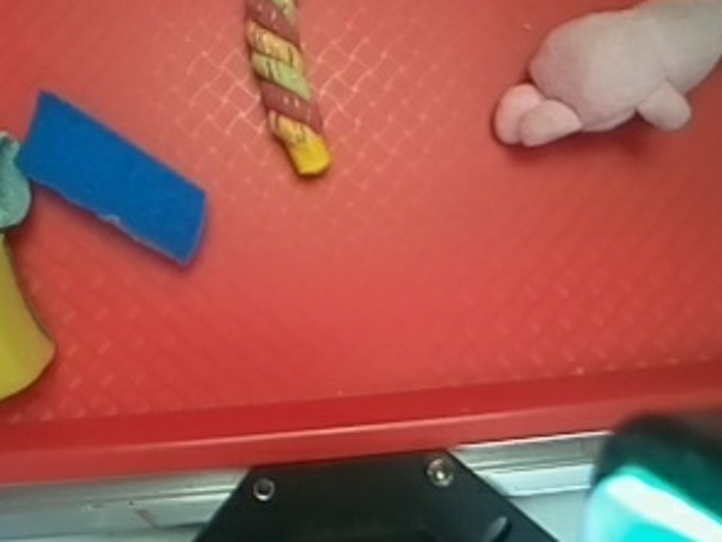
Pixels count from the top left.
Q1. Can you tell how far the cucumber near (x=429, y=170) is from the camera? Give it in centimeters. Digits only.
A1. Not in the image

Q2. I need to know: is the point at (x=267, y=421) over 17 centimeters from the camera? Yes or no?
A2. Yes

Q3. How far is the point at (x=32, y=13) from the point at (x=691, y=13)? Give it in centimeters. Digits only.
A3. 25.4

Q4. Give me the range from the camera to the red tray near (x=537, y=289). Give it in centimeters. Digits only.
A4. 31.9

